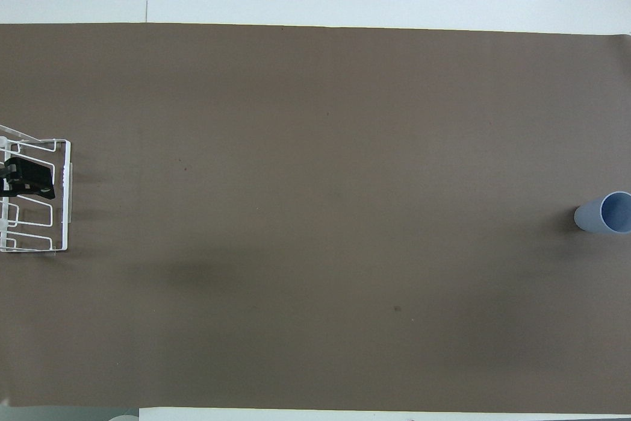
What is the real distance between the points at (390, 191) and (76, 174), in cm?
65.5
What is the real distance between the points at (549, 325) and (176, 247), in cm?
78.1
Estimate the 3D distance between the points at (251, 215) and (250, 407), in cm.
38.3
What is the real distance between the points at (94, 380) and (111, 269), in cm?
22.0
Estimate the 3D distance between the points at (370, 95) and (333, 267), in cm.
37.4
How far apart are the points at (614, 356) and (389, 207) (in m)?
0.543
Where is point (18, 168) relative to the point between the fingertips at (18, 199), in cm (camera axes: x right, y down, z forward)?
6.8, -3.2, -9.2
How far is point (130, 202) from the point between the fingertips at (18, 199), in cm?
27.0
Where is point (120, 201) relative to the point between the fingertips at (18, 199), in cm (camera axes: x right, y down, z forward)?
0.9, -0.8, 27.1
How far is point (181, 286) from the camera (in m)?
0.840
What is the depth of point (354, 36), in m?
0.882
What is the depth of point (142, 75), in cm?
87.7
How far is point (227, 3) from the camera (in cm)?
88.9
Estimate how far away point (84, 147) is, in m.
0.857
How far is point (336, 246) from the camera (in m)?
0.848
